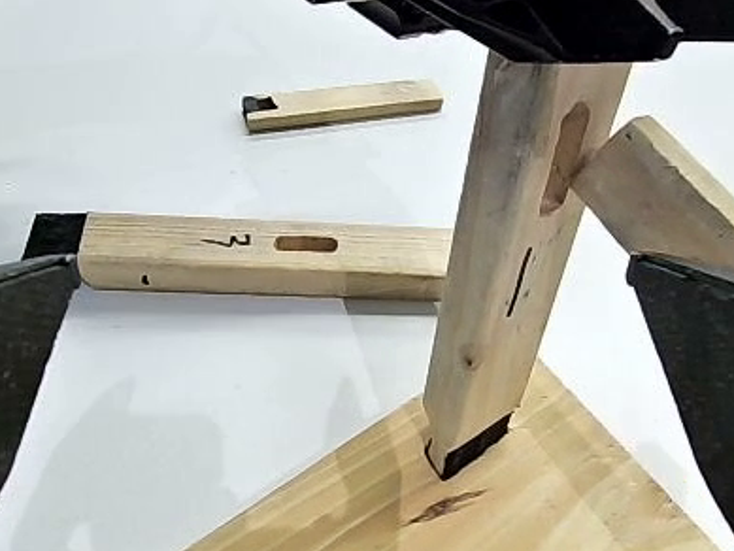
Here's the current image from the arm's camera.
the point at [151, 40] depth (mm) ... 429
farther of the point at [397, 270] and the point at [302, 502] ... point at [397, 270]
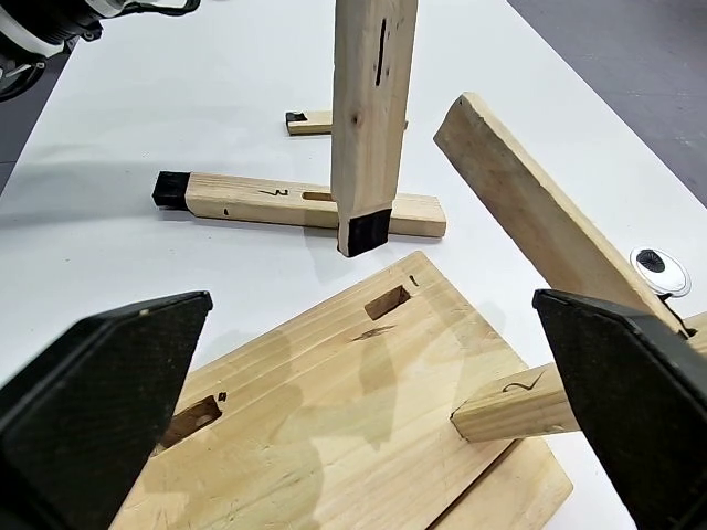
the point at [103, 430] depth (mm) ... 60
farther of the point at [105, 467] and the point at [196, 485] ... point at [196, 485]
